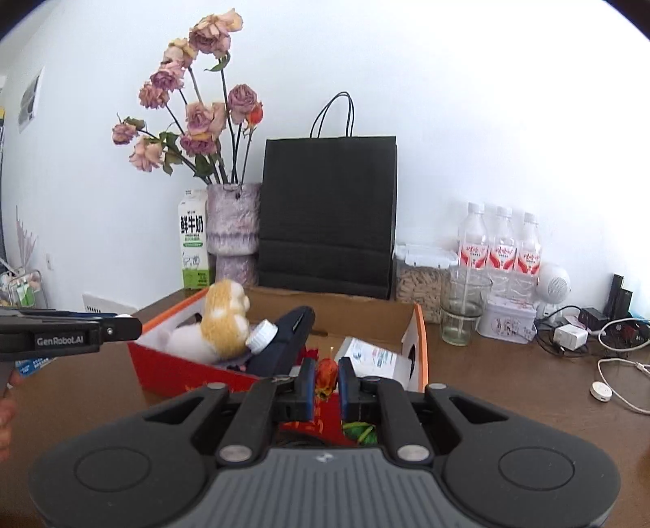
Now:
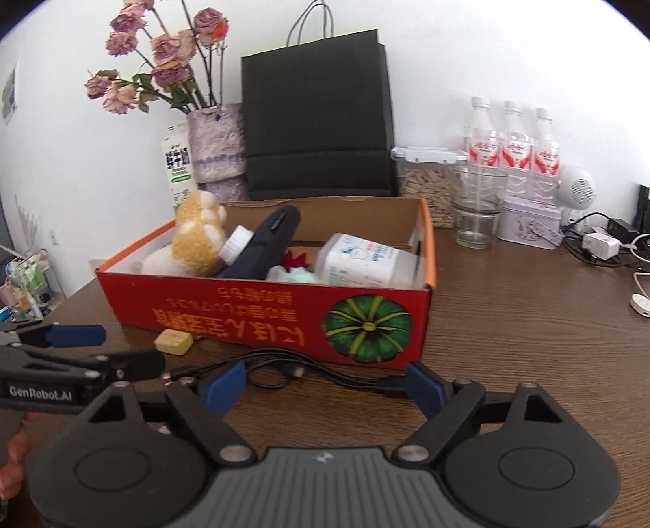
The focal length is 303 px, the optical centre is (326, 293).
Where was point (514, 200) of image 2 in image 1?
[496, 300]
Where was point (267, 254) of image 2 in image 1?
[288, 350]
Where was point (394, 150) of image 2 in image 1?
[395, 252]
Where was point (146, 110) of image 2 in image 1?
[170, 172]
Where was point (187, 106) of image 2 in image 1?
[209, 177]
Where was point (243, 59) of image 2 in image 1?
[268, 141]
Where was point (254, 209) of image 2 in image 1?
[269, 296]
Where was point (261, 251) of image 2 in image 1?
[283, 348]
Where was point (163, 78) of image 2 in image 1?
[192, 147]
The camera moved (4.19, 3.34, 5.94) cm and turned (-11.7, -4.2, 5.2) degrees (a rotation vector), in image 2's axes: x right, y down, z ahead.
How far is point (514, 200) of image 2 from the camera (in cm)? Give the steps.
Match in image 1: (496, 300)
Lens distortion: too large to triangulate
Estimated depth ≈ 38.8 cm
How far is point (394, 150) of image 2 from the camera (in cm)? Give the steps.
Match in image 1: (395, 252)
Lens distortion: too large to triangulate
Estimated depth ≈ 42.5 cm
